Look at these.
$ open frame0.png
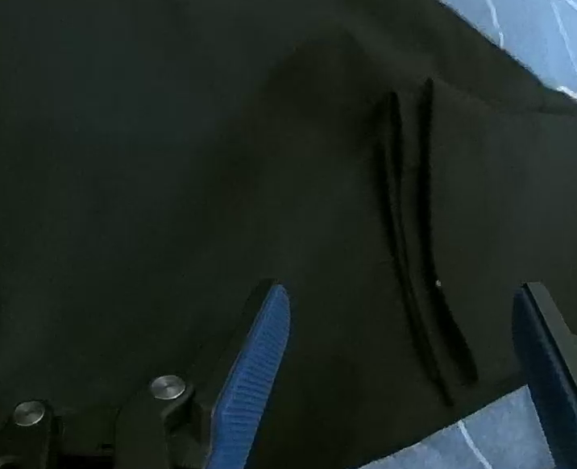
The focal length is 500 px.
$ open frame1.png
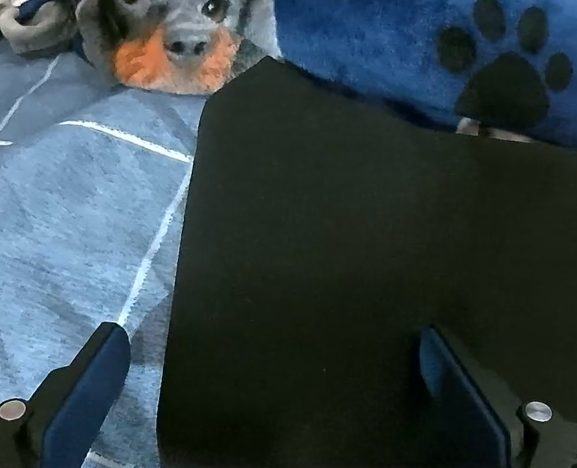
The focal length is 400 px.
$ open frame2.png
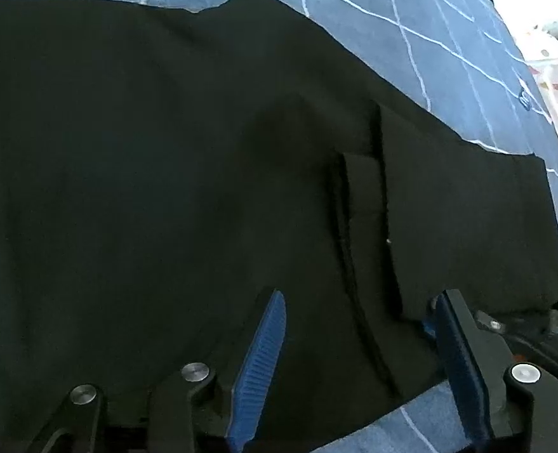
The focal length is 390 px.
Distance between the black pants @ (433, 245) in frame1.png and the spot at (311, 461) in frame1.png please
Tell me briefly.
7.8 cm

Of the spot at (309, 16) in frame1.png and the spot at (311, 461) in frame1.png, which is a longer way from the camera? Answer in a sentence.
The spot at (309, 16) in frame1.png is the farther one.

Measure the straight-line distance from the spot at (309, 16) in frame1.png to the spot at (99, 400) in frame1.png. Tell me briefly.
approx 16.5 cm

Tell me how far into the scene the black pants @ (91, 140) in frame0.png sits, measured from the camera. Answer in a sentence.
The camera is 13.1 cm from the black pants @ (91, 140) in frame0.png.

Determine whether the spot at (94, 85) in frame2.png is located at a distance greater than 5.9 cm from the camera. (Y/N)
Y

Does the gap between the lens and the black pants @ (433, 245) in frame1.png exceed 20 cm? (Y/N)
N

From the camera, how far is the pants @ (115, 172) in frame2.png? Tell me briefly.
Looks like 13.4 cm.

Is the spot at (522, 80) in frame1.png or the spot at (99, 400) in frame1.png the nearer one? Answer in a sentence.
That would be the spot at (99, 400) in frame1.png.

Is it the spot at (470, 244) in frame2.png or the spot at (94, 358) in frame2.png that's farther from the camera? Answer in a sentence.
The farther one is the spot at (470, 244) in frame2.png.

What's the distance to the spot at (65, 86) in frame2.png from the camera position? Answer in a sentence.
It's roughly 12.2 cm from the lens.

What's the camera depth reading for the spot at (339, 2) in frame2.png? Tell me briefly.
28.6 cm or so.

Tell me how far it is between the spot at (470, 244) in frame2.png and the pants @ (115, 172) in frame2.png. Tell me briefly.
roughly 23.3 cm

